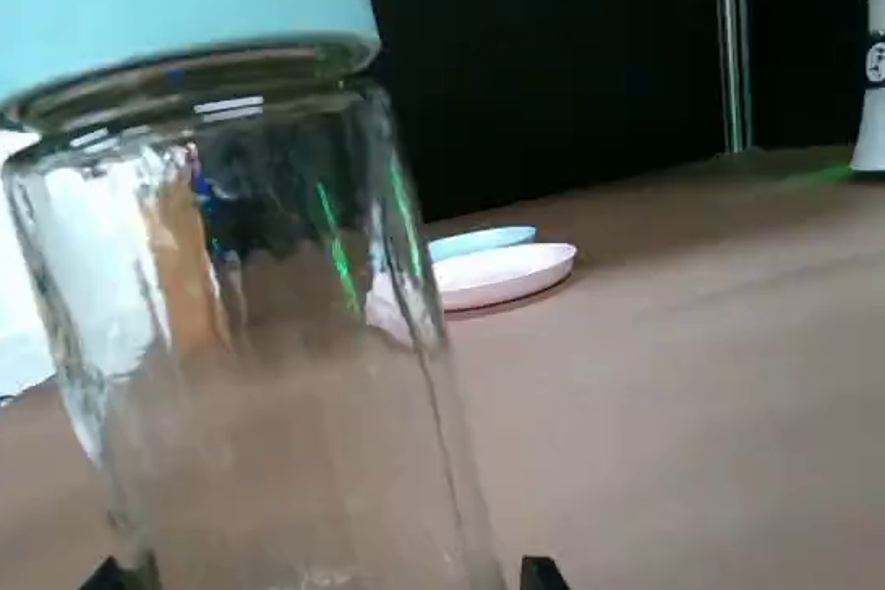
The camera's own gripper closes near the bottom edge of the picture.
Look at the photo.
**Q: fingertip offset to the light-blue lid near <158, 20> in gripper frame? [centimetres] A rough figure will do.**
2 to the left, 11 up and 5 back

